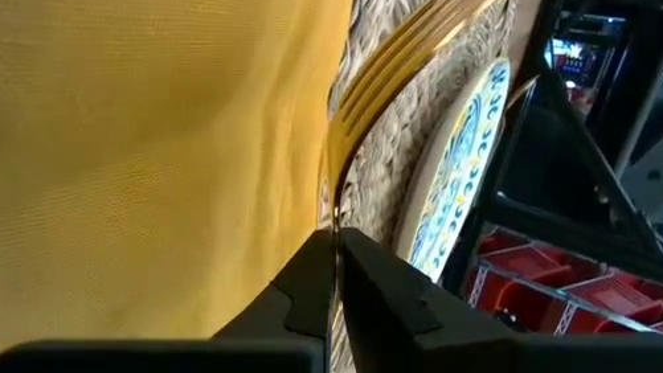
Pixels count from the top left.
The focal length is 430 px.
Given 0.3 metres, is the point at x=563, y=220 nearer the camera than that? Nope
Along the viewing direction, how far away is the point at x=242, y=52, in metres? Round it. 0.09 metres
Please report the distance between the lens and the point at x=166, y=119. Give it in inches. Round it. 3 inches
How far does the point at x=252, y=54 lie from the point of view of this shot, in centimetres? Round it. 10 centimetres
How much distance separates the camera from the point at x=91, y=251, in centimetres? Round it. 8 centimetres
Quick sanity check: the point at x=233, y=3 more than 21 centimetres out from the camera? Nope
